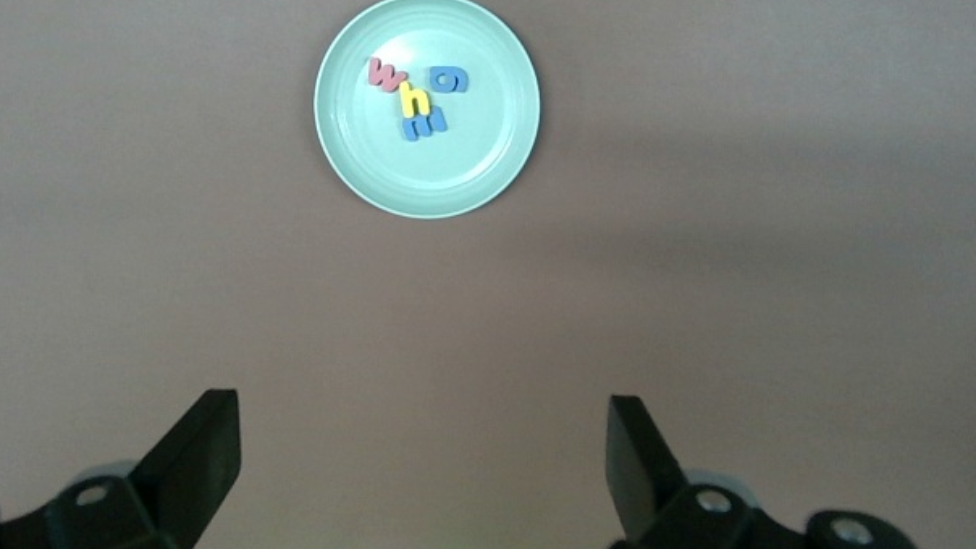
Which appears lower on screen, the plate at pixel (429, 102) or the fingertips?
In the photo, the fingertips appear lower than the plate at pixel (429, 102).
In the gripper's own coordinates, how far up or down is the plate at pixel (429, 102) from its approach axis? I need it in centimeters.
Move the gripper 10.5 cm up.
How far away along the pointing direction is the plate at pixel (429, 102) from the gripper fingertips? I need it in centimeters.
Something like 41.7 cm.
